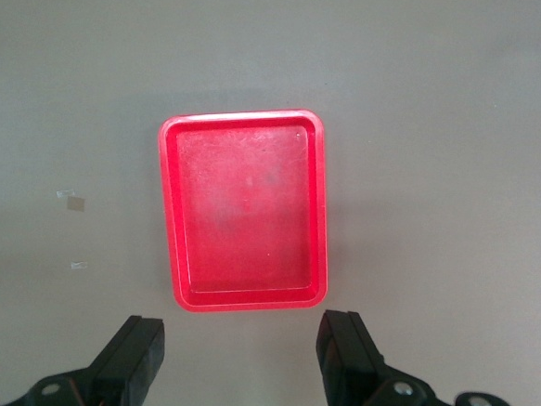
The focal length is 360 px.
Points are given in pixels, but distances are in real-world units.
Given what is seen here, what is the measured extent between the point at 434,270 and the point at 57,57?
2.406ft

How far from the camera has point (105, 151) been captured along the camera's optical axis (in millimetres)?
602

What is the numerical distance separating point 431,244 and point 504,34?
0.354 meters

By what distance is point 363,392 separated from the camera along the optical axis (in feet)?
0.528

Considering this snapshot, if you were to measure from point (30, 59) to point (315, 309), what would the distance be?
0.642 meters

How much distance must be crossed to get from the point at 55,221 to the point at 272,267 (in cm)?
39.0

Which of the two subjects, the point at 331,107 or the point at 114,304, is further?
the point at 114,304

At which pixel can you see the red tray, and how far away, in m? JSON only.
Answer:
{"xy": [246, 210], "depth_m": 0.617}

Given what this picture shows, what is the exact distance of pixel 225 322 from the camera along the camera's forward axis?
2.144ft

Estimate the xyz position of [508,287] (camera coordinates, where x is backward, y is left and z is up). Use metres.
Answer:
(-0.639, -0.426, -0.151)

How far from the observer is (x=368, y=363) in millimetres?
166

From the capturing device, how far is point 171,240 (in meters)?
0.598

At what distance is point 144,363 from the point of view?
17.0 centimetres

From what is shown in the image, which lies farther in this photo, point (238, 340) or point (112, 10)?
point (238, 340)

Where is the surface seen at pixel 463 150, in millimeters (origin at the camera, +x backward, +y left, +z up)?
(-599, -322, 86)

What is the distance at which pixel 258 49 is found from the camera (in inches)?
22.61

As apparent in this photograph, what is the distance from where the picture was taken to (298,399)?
68.0 cm
